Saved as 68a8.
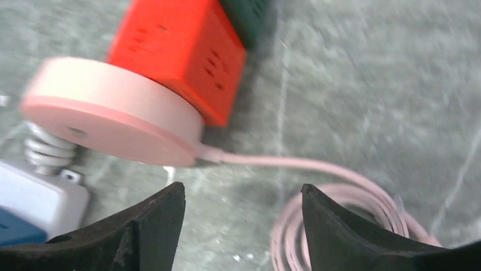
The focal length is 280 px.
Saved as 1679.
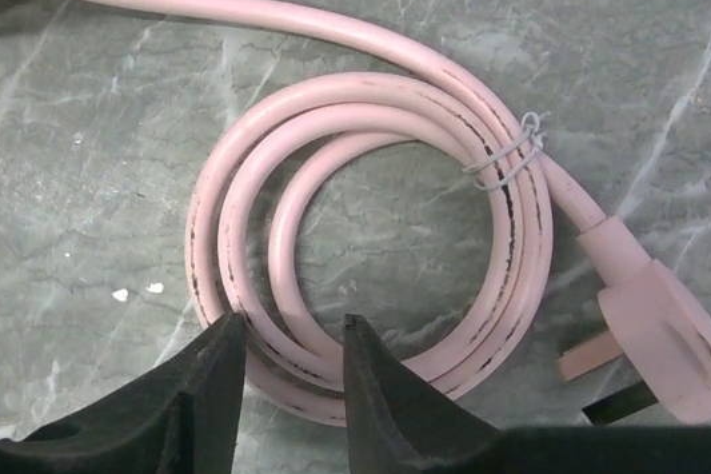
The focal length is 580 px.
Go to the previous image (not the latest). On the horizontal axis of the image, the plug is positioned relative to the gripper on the left.
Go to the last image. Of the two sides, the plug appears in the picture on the right.
